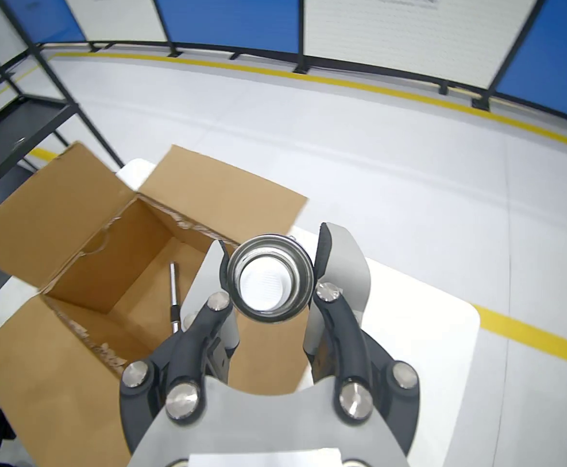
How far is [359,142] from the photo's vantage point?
1.53 m

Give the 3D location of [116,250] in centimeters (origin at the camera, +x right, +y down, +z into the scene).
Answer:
(-32.4, 3.7, 44.5)

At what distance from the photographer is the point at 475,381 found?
0.82m

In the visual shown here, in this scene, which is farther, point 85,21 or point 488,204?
point 85,21

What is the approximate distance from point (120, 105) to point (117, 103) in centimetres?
5.9

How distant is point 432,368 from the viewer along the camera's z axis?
401 millimetres

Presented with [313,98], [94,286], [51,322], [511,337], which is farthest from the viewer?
[313,98]

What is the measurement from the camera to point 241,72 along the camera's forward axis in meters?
2.06

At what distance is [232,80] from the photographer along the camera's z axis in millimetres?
1990

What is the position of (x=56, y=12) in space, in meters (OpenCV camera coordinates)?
(-2.539, -2.489, 2.244)

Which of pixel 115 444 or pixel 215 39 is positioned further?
pixel 215 39

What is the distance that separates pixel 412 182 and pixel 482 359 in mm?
906

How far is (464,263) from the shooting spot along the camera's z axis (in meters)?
1.08

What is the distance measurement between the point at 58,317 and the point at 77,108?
69.5 centimetres

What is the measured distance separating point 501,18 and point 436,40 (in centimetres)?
36.9

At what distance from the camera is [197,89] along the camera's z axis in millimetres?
1946

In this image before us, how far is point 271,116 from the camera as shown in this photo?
1704mm

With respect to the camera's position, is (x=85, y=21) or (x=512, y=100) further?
(x=85, y=21)

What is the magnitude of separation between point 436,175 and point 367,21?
1210mm

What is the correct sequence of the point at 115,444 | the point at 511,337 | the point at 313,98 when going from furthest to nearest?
the point at 313,98 → the point at 511,337 → the point at 115,444

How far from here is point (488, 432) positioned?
74.0cm

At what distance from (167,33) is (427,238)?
115.12 inches

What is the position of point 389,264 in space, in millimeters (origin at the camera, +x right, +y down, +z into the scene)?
(495, 161, 1096)
